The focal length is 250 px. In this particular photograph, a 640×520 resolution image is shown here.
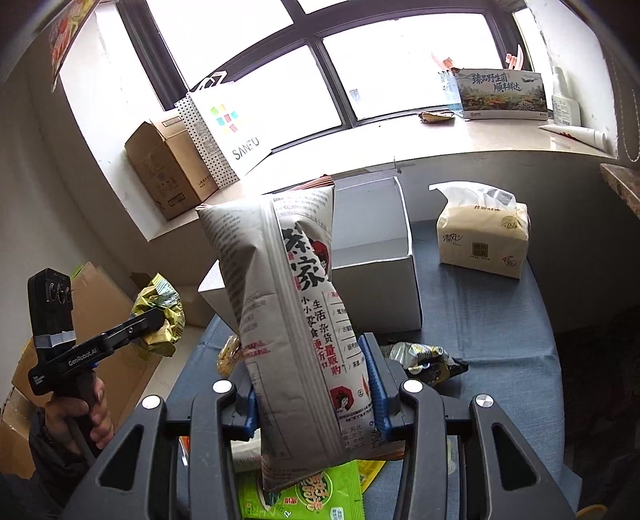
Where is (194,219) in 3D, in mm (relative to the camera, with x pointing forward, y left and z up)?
(660, 361, 172)

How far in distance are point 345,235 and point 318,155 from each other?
1.088ft

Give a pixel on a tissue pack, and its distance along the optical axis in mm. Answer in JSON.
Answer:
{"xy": [483, 240], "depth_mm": 270}

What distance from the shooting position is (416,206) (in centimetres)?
43.8

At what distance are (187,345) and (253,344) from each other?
0.944m

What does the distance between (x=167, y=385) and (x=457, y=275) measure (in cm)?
94.4

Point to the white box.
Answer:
(375,260)

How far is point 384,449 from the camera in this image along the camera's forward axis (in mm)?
78

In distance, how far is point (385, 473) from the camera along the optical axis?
0.583 ft

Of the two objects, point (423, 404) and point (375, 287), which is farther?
point (375, 287)

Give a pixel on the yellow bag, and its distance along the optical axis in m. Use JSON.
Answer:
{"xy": [175, 319], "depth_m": 0.221}

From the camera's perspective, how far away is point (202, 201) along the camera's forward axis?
2.609ft

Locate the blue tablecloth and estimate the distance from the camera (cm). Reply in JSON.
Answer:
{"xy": [479, 319], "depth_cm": 25.6}

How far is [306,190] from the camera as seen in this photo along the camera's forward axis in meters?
0.130

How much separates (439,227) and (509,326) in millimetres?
165

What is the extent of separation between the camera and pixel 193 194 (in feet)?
2.546

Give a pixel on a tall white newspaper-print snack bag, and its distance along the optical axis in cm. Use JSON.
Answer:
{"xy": [288, 319], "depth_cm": 9.3}

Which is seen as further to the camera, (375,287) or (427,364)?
(375,287)

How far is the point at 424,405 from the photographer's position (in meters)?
0.064

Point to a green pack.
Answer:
(304, 496)

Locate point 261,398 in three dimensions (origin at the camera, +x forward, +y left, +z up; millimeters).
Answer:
(80, 20, -44)

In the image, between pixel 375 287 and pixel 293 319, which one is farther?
pixel 375 287

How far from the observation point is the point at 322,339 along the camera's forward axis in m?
0.092
